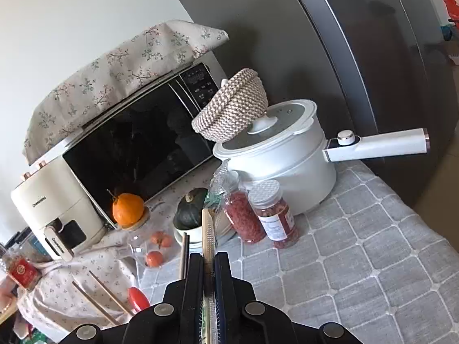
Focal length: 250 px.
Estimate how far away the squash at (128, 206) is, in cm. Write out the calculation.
True size ≈ 7.6 cm
Endpoints: (128, 193), (128, 226)
Apparent size = 226 − 193 = 33 px
Depth = focal length × true size ÷ apparent size = 250 × 7.6 ÷ 33 = 57.6 cm
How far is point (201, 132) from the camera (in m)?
0.515
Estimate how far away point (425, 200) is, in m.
0.610
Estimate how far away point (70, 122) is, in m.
0.508
